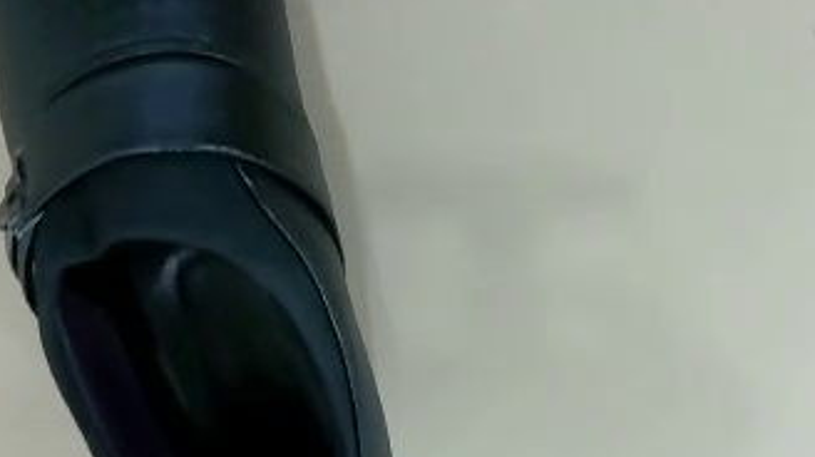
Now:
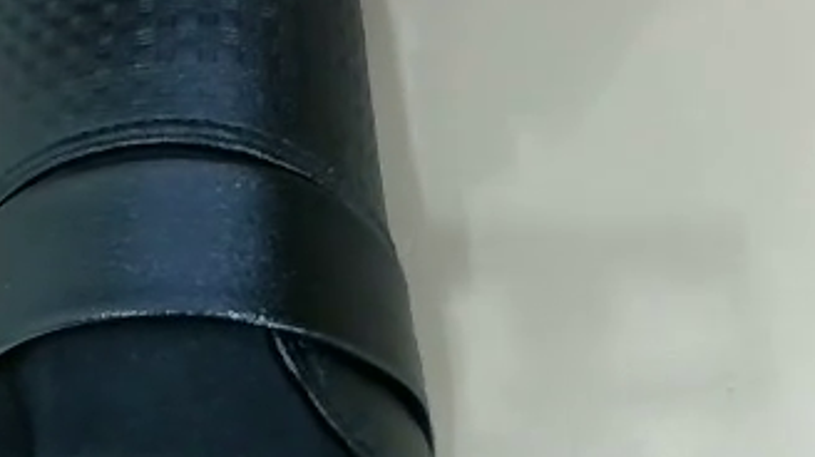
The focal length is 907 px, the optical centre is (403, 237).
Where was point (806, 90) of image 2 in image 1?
[642, 10]
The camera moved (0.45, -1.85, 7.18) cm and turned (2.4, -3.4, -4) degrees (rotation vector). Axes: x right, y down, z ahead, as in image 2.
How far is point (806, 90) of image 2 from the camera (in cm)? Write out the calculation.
In image 1: (642, 10)
Lens distortion: too large to triangulate
Depth by eye ≈ 16.7 cm
